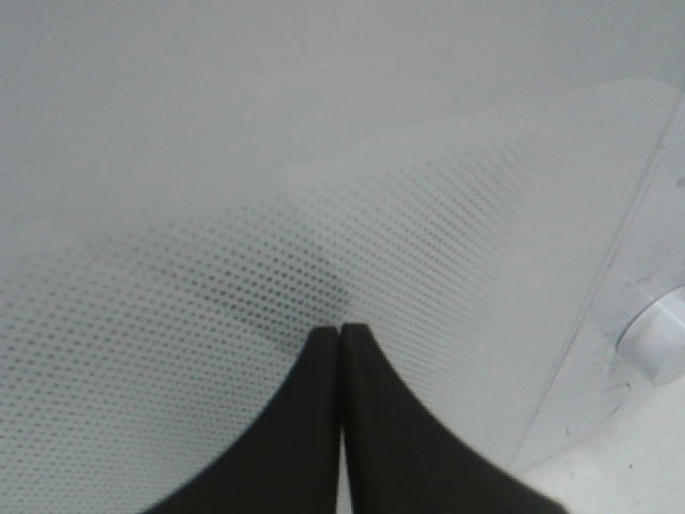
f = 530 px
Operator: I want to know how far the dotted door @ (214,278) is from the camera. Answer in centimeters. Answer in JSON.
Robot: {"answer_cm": 10.7}
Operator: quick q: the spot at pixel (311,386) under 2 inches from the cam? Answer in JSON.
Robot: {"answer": false}
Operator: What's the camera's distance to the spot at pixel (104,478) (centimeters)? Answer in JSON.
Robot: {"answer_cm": 11.7}
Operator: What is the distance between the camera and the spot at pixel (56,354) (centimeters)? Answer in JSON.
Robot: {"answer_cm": 9.7}
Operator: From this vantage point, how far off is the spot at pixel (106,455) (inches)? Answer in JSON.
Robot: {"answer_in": 4.5}
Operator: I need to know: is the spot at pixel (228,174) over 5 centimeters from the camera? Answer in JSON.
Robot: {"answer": true}
